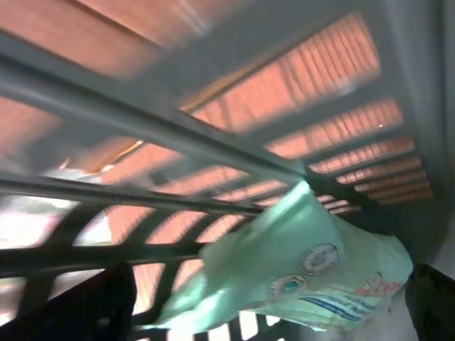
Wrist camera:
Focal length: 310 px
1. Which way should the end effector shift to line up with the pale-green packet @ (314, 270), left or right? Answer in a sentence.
With the gripper as reference, the pale-green packet @ (314, 270) sits to the right.
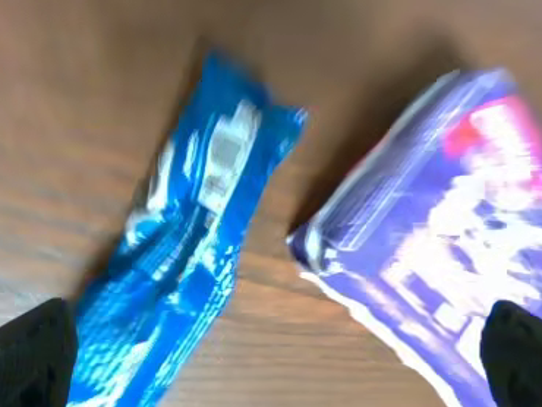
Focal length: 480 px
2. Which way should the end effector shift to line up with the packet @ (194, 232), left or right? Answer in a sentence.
With the gripper as reference, the packet @ (194, 232) sits to the left.
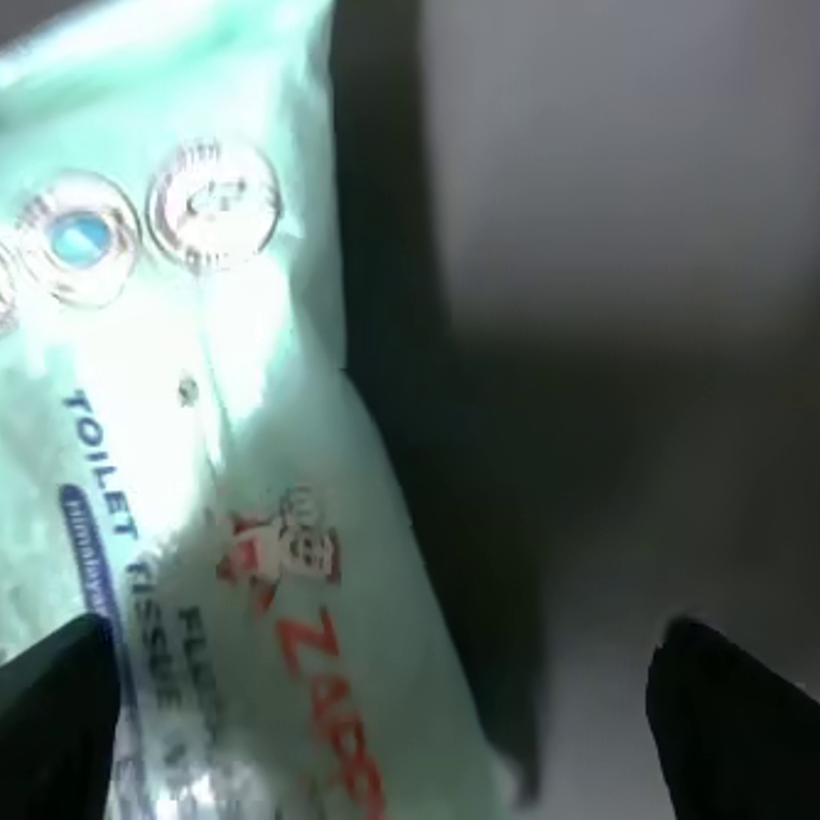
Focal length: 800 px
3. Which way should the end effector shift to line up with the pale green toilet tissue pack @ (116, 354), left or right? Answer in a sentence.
With the gripper as reference, the pale green toilet tissue pack @ (116, 354) sits to the left.
